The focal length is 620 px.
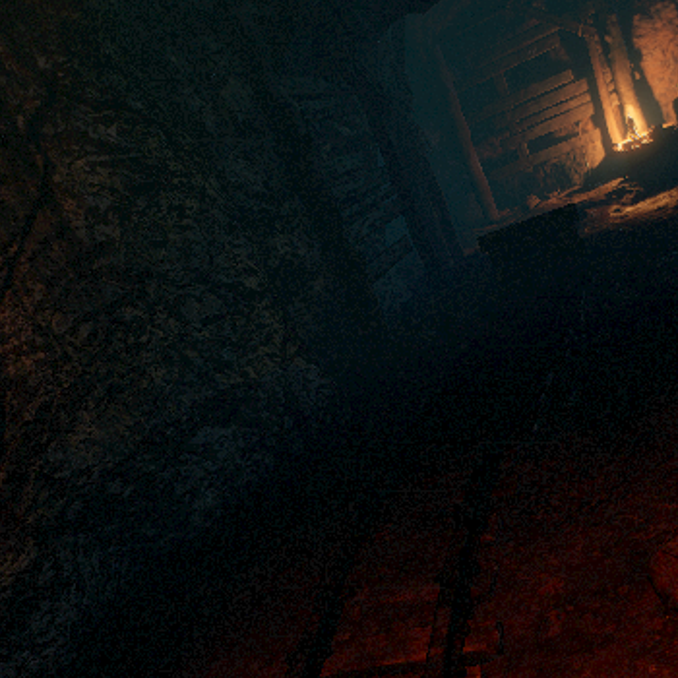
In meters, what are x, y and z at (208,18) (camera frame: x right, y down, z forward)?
(-1.30, -3.26, 6.85)

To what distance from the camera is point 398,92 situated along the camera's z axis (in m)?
10.1

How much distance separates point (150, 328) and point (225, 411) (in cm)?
95

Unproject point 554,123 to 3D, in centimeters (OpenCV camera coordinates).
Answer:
(470, -459, 1337)

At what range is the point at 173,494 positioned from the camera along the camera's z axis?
5.10 metres

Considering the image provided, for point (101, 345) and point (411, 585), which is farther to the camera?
point (101, 345)

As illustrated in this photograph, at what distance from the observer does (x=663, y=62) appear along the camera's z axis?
12.5 meters

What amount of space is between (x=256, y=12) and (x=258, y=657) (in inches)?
243

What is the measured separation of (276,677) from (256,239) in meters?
4.78

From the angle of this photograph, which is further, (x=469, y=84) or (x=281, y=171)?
(x=469, y=84)

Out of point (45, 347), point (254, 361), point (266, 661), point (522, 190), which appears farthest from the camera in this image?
point (522, 190)

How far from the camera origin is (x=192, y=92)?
6.71 metres

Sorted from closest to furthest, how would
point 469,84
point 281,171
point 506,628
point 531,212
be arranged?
point 506,628
point 281,171
point 531,212
point 469,84

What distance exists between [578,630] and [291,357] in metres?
4.04

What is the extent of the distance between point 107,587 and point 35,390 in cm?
154

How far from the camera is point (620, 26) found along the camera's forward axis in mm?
12174

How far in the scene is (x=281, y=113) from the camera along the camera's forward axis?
6.67 metres

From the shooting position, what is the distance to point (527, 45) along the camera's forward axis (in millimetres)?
13398

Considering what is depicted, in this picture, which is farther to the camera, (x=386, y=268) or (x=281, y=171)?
(x=386, y=268)

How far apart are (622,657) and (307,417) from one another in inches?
154

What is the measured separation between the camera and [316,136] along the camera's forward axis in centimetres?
866

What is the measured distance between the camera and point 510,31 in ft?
43.8

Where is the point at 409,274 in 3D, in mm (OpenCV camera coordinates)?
(1402, -1199, 11929)
